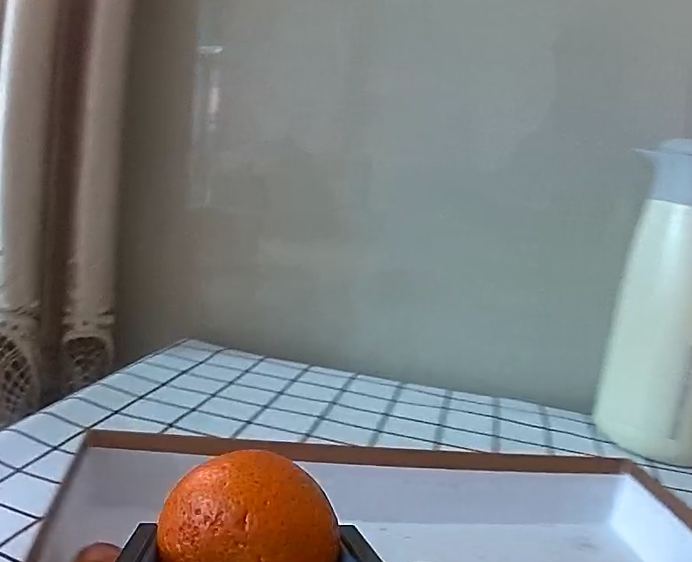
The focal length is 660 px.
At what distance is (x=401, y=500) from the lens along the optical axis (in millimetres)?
358

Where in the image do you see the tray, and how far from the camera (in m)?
[691,523], 0.318 m

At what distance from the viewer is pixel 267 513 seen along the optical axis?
122 millimetres

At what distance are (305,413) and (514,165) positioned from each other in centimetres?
31.9

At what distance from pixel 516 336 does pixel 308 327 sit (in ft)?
0.712

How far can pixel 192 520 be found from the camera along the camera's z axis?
4.79 inches

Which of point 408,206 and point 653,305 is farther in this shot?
point 408,206

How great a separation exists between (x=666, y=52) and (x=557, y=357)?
0.336 metres

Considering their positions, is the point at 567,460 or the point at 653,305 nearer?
the point at 567,460

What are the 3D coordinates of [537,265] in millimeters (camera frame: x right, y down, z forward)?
(190, -19, 637)

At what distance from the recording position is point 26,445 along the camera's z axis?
1.270 feet

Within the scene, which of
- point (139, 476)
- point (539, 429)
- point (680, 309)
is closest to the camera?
point (139, 476)

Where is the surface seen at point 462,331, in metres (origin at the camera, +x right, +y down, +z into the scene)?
(0.119, 0.049, 0.659)

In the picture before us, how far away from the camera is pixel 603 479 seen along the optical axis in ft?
1.243

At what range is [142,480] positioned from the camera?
32.6 cm

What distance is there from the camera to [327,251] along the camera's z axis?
2.237 ft

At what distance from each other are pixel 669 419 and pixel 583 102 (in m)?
0.310

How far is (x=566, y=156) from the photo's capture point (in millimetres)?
622
